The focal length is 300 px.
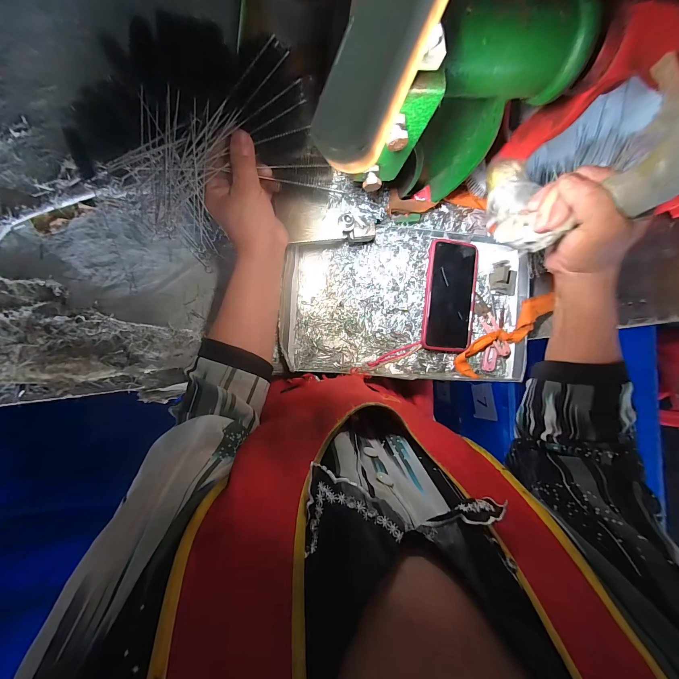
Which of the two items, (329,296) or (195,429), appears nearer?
(195,429)

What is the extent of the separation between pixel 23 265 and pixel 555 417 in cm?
65.6

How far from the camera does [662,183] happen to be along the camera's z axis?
0.196 metres

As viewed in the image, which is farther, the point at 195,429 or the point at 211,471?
the point at 195,429

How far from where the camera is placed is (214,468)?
0.228m

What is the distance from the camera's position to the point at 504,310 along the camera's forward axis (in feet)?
1.564

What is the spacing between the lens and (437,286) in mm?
434

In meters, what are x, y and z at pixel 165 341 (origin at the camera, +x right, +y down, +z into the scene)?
(-0.233, 0.003, 0.399)

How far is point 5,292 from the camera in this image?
0.370 m

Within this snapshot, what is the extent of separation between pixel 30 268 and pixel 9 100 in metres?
0.211

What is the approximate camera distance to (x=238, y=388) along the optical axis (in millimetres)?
301

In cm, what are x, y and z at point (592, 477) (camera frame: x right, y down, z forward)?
(22.4, 12.2, 26.3)

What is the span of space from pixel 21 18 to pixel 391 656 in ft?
2.412

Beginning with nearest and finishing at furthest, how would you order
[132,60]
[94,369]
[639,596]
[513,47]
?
[639,596]
[513,47]
[132,60]
[94,369]

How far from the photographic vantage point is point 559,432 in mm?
308

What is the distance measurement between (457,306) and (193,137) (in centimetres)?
38.2

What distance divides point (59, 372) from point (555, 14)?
0.589m

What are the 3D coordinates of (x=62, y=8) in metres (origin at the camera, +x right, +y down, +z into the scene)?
(-0.355, -0.425, 0.382)

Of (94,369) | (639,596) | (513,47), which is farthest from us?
(94,369)

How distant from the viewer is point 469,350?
1.489 ft

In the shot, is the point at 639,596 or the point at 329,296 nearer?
the point at 639,596

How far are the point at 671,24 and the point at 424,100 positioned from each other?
17.0cm

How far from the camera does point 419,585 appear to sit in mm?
154
